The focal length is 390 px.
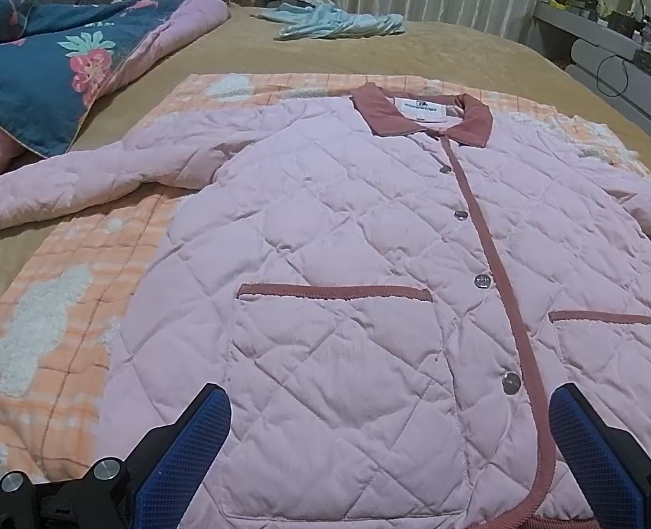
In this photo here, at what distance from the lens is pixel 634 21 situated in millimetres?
1487

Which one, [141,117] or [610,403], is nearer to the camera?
[610,403]

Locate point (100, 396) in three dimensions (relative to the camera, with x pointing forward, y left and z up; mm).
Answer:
(240, 170, -92)

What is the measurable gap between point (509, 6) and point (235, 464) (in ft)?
10.355

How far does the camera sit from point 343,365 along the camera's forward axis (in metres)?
0.237

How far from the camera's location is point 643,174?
22.23 inches

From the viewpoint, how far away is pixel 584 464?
71mm

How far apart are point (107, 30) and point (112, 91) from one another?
14.9cm

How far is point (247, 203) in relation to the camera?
36.8 cm

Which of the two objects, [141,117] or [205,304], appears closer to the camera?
[205,304]

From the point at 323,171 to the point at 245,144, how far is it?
0.366 ft

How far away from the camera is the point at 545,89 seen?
2.968ft

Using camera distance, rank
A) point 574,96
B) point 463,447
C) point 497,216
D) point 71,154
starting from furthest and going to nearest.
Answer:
point 574,96 > point 71,154 > point 497,216 > point 463,447

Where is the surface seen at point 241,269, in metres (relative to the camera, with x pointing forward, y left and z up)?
(0.300, 0.066, -0.003)

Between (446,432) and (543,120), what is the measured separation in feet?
2.293

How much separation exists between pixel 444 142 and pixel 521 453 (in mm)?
436

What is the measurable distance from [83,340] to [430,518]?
0.292 meters

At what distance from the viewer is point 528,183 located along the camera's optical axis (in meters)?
0.445

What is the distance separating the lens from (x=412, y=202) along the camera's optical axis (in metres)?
0.390

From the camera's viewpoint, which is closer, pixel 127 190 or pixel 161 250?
pixel 161 250

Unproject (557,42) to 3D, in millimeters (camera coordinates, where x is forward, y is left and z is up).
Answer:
(2191, -1651, 1719)

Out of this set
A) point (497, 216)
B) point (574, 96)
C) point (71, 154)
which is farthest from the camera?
point (574, 96)

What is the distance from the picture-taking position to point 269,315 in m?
0.265
